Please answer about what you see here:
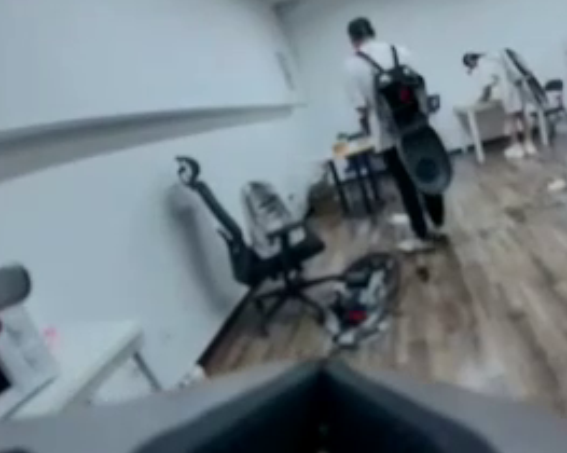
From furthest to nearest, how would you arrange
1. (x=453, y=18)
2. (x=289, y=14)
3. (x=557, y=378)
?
(x=289, y=14)
(x=453, y=18)
(x=557, y=378)

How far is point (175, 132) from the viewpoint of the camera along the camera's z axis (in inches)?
83.75

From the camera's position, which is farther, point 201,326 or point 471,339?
point 201,326

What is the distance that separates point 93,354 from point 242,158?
233.5cm

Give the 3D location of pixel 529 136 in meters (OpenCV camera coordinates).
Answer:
(3.001, -1.066, 3.199)

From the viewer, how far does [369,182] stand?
163.60 inches

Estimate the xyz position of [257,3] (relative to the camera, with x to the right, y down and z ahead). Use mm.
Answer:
(-422, -3028, 3845)

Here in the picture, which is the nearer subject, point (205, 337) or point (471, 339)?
point (471, 339)

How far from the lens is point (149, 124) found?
6.248 feet

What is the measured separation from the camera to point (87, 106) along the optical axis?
137.9 cm

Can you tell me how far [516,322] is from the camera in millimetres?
1235

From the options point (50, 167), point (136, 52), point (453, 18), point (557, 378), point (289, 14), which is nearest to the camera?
point (557, 378)

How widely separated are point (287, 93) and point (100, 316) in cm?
366.3

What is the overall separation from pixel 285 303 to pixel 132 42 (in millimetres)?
1979

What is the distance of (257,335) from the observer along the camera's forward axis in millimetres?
2036

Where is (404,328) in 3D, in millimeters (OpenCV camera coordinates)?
(611, 539, 1567)

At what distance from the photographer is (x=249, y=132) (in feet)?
10.30

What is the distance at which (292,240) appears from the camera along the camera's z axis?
6.571ft

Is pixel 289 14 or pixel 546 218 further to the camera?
pixel 289 14

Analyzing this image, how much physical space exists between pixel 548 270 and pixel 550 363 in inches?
26.79

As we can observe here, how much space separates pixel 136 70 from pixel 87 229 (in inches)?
38.47

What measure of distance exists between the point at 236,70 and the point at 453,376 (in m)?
2.99

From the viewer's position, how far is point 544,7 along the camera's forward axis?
3.12 m
